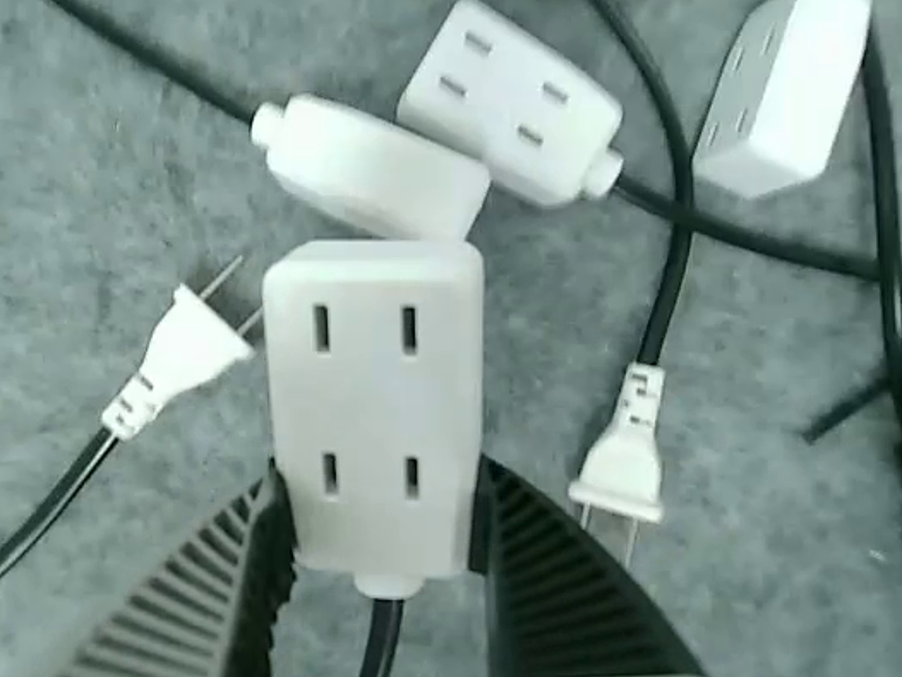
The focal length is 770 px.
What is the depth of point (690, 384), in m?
0.215
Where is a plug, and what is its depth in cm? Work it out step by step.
Location: (496, 95)
Edge pixels: (426, 53), (618, 174)
Apparent size = √((618 − 426)² + (174 − 53)²) = 227 px
Physical size ≈ 5.6 cm
Distance = focal length × physical size / apparent size = 770 × 5.6 / 227 = 19.0 cm
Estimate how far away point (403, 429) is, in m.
0.107
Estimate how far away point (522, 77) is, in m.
0.184
